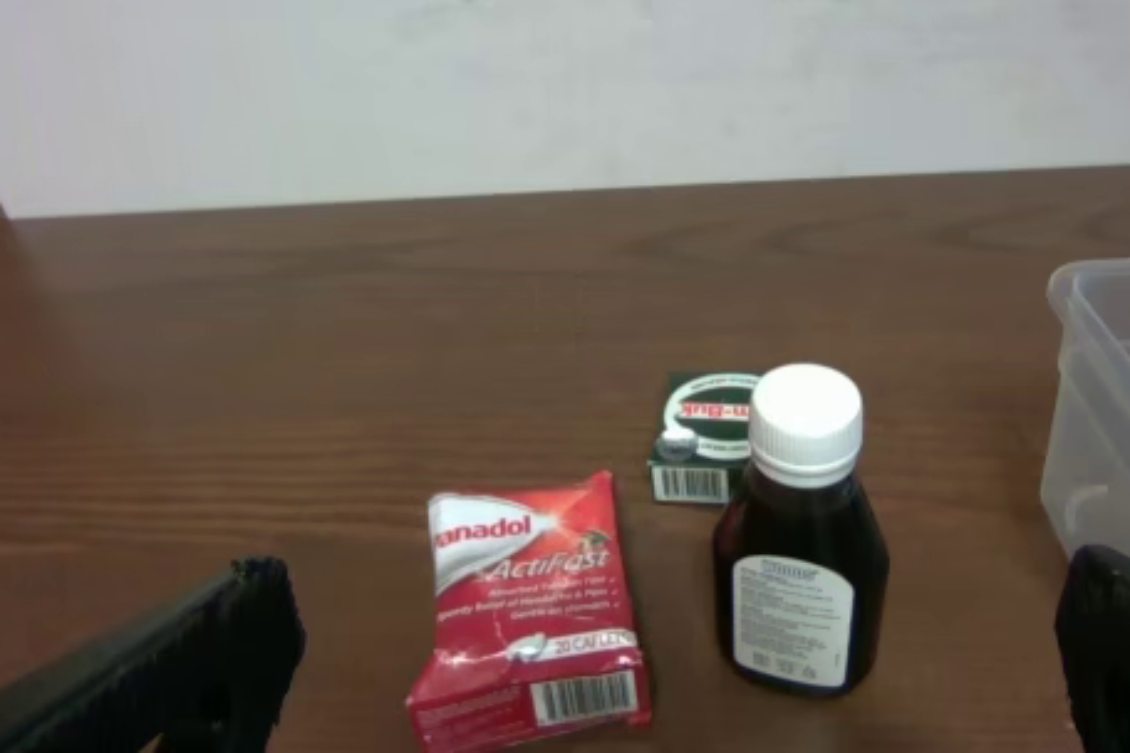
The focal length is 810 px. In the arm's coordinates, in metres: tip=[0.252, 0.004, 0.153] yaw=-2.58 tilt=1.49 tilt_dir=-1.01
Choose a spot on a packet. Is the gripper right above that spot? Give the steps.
Packet: at (534, 640)
Spot straight below the gripper: below the picture
Error right in the picture ≈ -0.042 m
Error up in the picture ≈ 0.090 m
Picture right, in the arm's axes = (cos(yaw), sin(yaw)) = (cos(-2.58), sin(-2.58)) = (-0.846, -0.533)
Picture up, in the arm's axes = (-sin(yaw), cos(yaw)) = (0.533, -0.846)
Move = error right × picture right + error up × picture up = -0.042 × (-0.846, -0.533) + 0.090 × (0.533, -0.846) = (0.084, -0.054) m
New position = tip + move = (0.252, 0.004) + (0.084, -0.054) = (0.336, -0.050) m
Length of the move = √(0.084² + (-0.054)²) = 0.100 m
Lined up (within 0.02 m)? 0.100 ≥ 0.02, so no
